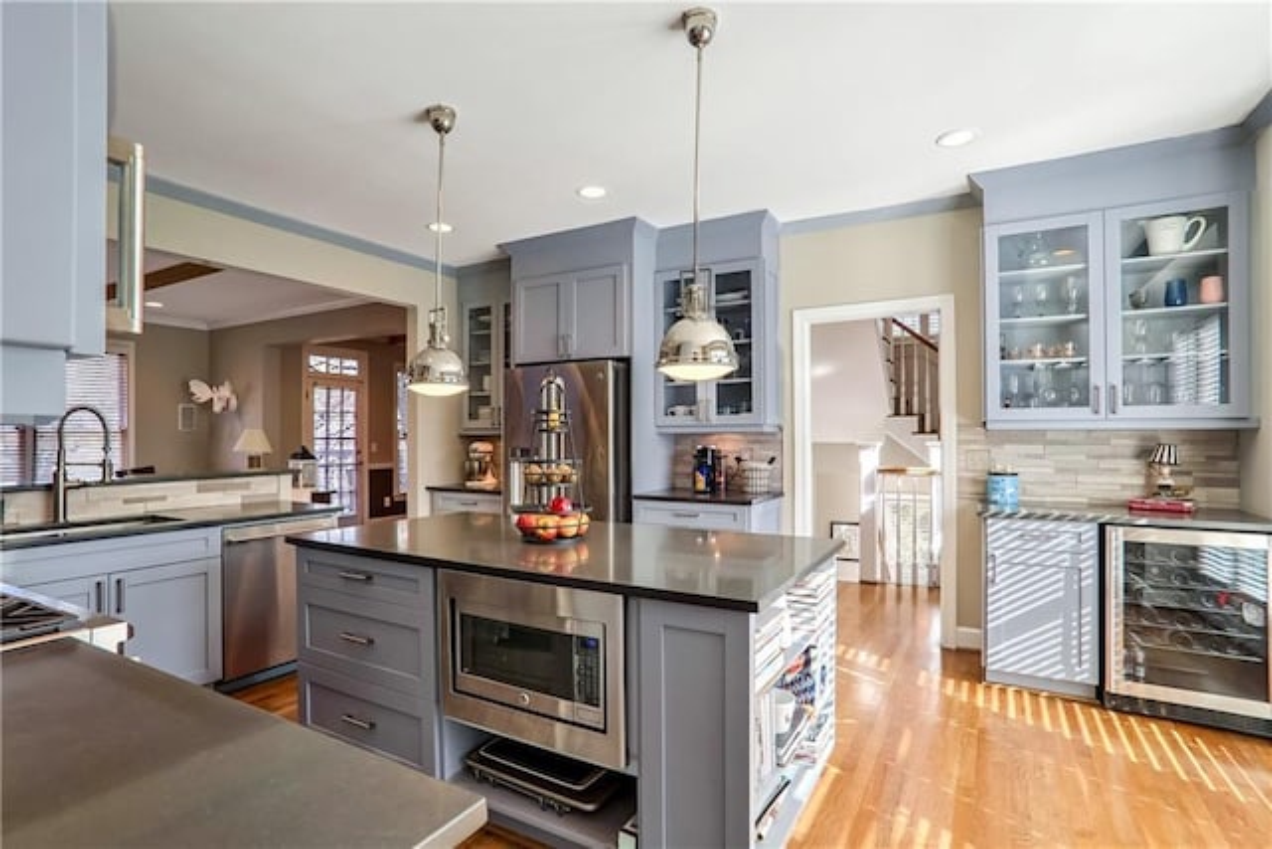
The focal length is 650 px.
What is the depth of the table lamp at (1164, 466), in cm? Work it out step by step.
Edge pixels: (1163, 442), (1162, 497)
Physical span ~ 27.1 cm
Apparent span = sqrt((1163 - 1162)**2 + (497 - 442)**2) = 55 px
Distance from the camera = focal length * physical span / apparent span = 650 * 27.1 / 55 = 320.3 cm
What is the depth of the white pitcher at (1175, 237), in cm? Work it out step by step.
Edge pixels: (1144, 235), (1207, 228)
Physical span ~ 30.1 cm
Apparent span = sqrt((1207 - 1144)**2 + (235 - 228)**2) = 63 px
Distance from the camera = focal length * physical span / apparent span = 650 * 30.1 / 63 = 310.6 cm
